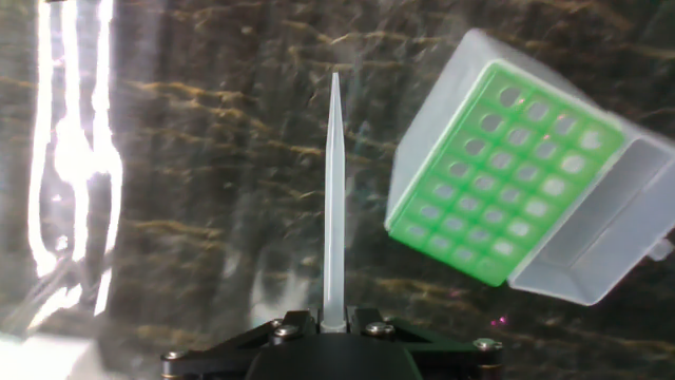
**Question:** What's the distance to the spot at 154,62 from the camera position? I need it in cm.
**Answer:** About 42 centimeters.

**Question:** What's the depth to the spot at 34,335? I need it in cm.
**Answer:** About 59 centimeters.

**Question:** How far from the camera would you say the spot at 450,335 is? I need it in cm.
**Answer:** About 51 centimeters.

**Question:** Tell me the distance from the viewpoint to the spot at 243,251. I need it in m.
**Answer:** About 0.50 meters.

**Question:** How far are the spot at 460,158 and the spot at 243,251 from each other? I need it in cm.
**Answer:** About 29 centimeters.

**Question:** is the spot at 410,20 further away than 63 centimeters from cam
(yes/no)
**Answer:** No.

